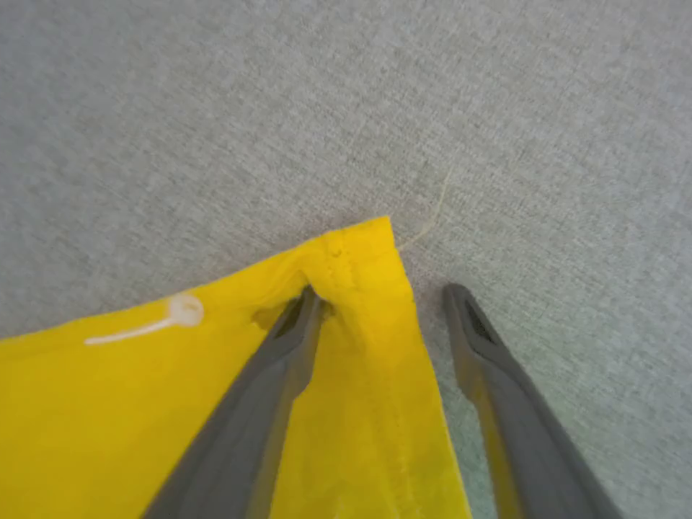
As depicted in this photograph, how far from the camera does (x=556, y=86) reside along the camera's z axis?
0.323 feet

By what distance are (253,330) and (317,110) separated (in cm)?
6.2

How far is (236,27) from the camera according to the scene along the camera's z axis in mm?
100

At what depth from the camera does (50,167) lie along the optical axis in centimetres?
9.9

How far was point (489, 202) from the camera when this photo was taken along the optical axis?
9.6 centimetres

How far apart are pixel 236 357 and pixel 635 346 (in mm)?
110

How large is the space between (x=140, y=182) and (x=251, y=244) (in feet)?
0.113

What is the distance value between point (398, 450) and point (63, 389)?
91mm

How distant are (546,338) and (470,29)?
0.090m

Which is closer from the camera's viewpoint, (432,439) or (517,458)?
(517,458)

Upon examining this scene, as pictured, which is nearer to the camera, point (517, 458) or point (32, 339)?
point (517, 458)

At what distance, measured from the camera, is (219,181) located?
0.098 metres

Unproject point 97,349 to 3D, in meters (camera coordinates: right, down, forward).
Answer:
(-0.066, 0.024, 0.098)

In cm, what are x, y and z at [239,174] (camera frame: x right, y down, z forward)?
(-2.8, -2.3, 9.8)

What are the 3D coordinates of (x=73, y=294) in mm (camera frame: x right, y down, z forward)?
(-72, 9, 98)

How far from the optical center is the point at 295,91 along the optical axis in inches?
3.88

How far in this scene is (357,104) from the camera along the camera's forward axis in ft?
0.322

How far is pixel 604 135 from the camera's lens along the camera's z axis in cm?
9.7

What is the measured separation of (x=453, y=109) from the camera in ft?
0.321
